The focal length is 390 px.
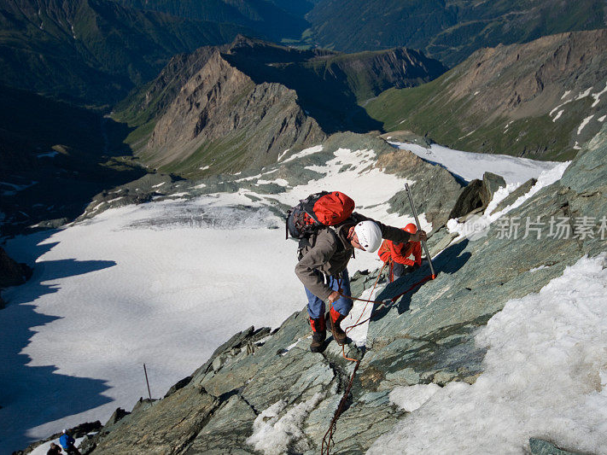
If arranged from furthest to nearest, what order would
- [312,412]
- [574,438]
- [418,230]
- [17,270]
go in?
[17,270], [418,230], [312,412], [574,438]

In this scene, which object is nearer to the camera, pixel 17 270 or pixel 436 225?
pixel 436 225

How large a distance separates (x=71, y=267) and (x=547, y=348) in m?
48.0

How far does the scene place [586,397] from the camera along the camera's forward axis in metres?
4.26

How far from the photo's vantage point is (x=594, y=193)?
7.77 m

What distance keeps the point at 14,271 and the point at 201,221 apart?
2058 cm

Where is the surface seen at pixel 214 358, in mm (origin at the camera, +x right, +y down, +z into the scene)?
(-3834, 5651, 16830)

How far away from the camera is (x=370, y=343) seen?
8.75m

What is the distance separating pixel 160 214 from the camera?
180ft

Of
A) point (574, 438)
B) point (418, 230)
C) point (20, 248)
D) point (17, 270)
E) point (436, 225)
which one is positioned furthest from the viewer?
point (20, 248)

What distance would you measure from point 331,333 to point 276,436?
3.25m

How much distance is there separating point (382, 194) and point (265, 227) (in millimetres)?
16890

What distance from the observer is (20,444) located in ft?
67.2

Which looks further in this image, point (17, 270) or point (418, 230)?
point (17, 270)

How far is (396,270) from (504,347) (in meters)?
6.24

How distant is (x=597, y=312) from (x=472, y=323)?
207 cm

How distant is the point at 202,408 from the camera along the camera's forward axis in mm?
10237

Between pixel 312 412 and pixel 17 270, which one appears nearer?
pixel 312 412

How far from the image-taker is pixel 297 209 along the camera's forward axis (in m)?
8.12

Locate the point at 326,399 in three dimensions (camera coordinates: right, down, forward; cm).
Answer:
(45, 333, 745)

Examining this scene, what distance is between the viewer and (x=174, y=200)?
64206 mm

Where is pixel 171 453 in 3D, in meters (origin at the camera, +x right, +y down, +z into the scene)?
(-3.02, 5.17, 8.92)

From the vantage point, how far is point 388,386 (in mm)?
6799
